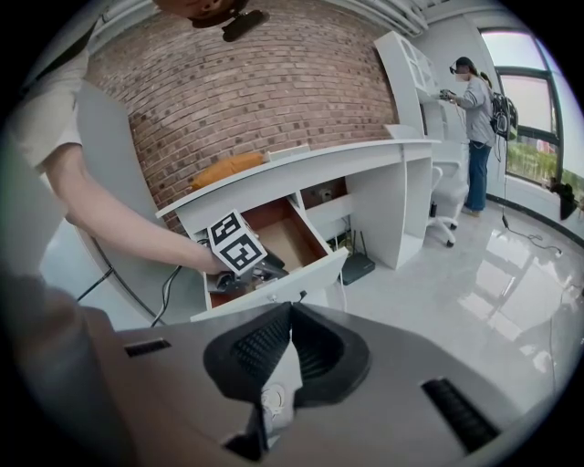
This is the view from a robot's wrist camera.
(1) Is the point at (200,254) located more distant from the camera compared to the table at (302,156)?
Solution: nope
